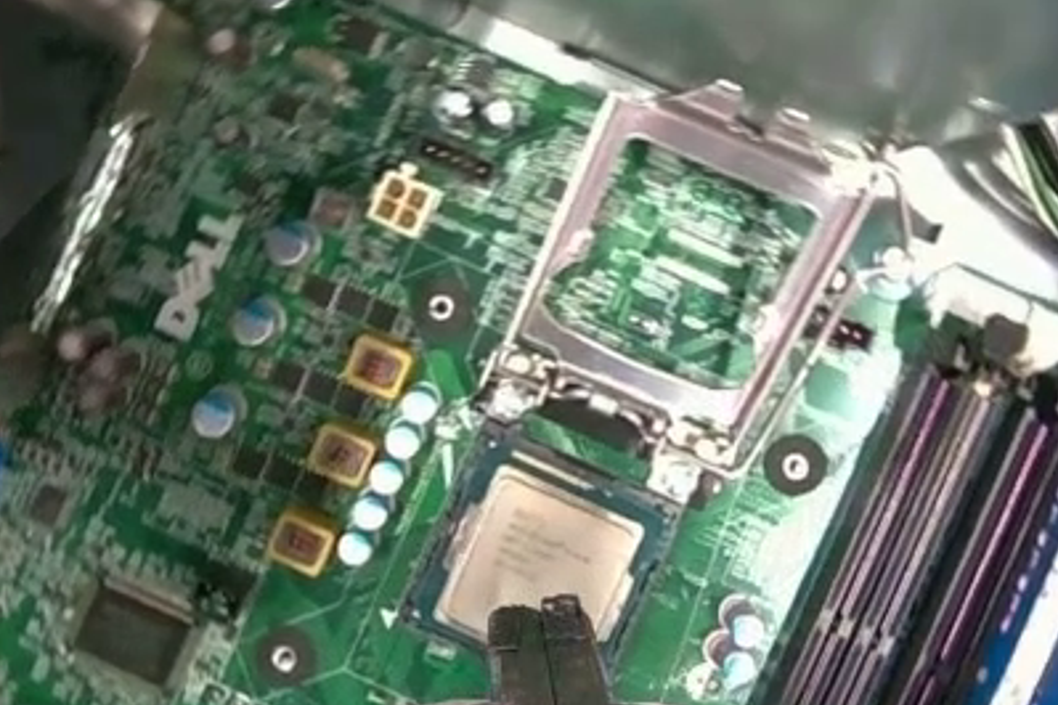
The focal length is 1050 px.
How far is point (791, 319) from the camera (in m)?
0.19
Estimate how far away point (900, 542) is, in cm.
19.8
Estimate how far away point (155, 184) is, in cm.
20.7
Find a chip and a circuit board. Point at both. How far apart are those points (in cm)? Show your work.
Chip: pixel (377, 369), depth ≈ 19.7 cm
Circuit board: pixel (152, 602), depth ≈ 20.4 cm
Difference across the image ≈ 6.5 cm
Depth difference = 20.4 − 19.7 = 0.7 cm
Straight-line distance = √(difference across the image² + depth difference²) = √(6.5² + 0.7²) = 6.5 cm
